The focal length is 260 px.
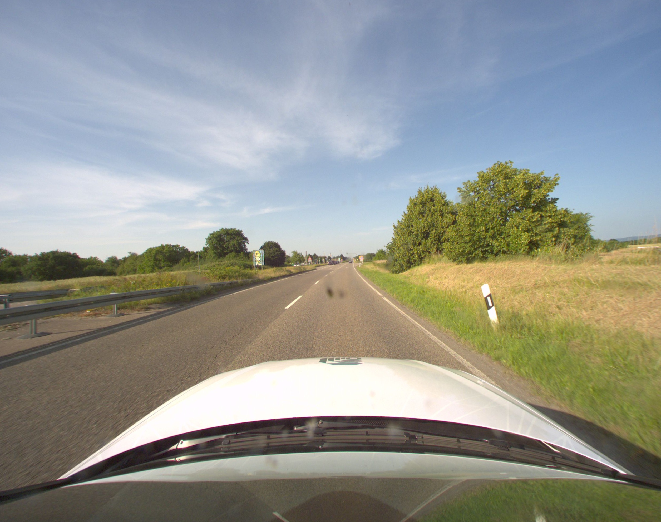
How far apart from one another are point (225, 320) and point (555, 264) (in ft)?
31.4

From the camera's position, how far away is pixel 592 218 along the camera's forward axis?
194 feet

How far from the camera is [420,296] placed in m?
8.77

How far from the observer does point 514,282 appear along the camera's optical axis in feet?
24.7

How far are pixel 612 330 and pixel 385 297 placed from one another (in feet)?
23.3

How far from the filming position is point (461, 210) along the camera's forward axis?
44.3ft

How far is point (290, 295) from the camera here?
1156cm

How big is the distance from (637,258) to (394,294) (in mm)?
6913

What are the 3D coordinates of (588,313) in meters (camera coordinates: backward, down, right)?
(-4.55, 0.95, 4.72)

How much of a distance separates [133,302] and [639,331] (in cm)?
1206

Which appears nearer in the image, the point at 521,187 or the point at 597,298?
the point at 597,298

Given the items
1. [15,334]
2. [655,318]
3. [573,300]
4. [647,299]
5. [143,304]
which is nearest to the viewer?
[655,318]

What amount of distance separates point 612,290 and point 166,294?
12401 millimetres

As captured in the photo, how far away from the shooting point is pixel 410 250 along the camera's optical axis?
25.3 m

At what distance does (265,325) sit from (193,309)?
3750 mm

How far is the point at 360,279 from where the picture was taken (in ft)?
64.6

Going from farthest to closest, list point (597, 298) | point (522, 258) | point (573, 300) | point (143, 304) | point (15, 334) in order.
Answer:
1. point (522, 258)
2. point (143, 304)
3. point (15, 334)
4. point (573, 300)
5. point (597, 298)

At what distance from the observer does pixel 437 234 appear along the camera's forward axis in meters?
23.6

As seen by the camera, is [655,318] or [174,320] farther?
[174,320]

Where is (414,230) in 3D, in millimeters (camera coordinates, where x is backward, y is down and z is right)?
(-25314, -2964, 8424)

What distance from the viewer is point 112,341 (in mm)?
5181

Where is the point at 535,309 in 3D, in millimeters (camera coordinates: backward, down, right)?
(-5112, 980, 4197)

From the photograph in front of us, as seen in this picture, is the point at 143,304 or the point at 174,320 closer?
the point at 174,320
